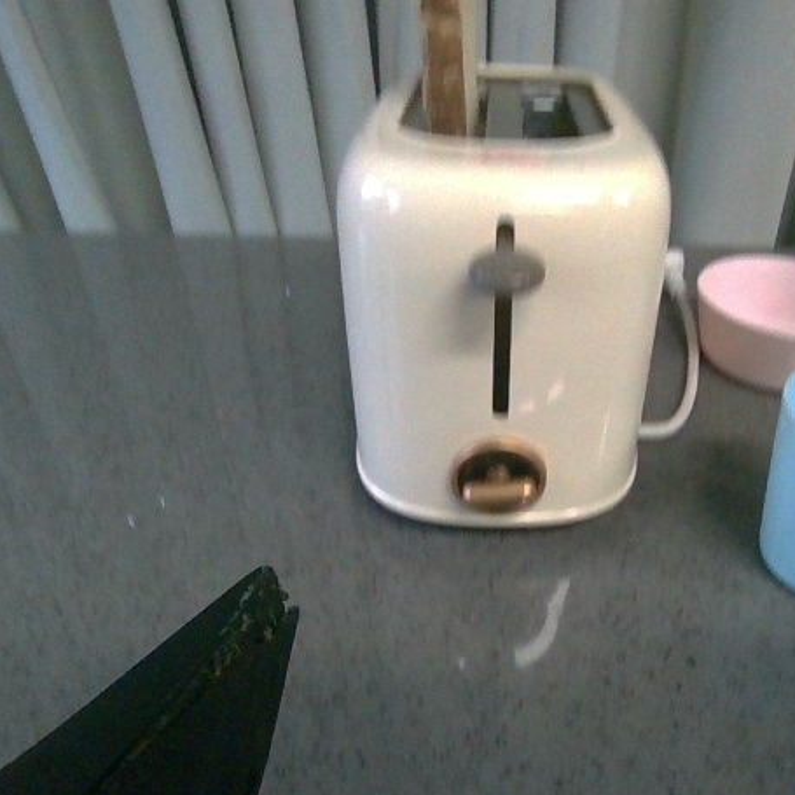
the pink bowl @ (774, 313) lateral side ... Right
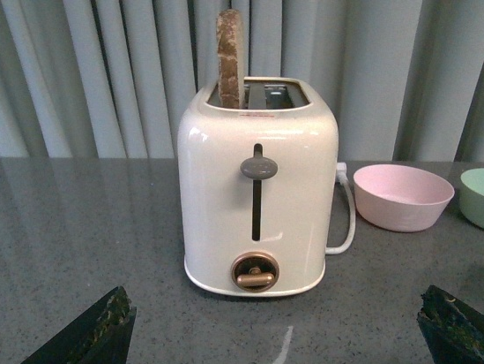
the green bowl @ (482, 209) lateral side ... Right
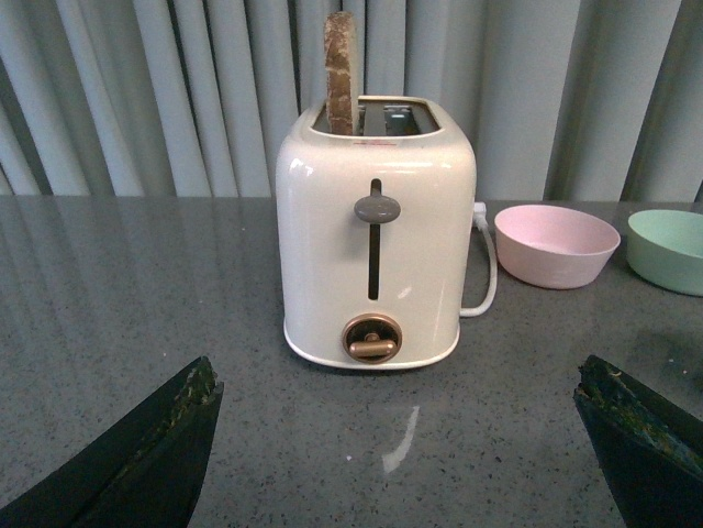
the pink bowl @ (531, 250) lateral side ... Right
